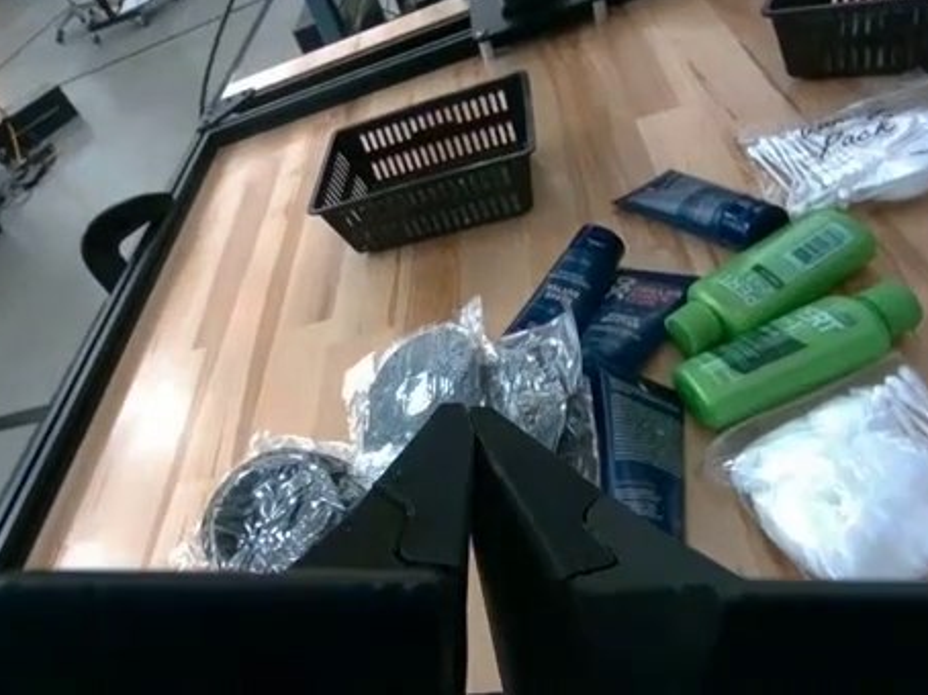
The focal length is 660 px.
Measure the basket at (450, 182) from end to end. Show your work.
True span ≈ 17.3 cm
Edge pixels: (308, 210), (532, 139)
Span in pixels = √((532 - 308)² + (210 - 139)²) = 235 px
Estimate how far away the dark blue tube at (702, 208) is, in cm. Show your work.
True span ≈ 2.9 cm
Edge pixels: (694, 233), (711, 185)
Span in pixels = √((711 - 694)² + (233 - 185)²) = 51 px
Depth = focal length · true span / span in pixels = 660 · 2.9 / 51 = 37.5 cm
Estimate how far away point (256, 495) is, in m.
0.343
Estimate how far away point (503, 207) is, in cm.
43.9
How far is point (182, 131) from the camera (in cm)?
355.7
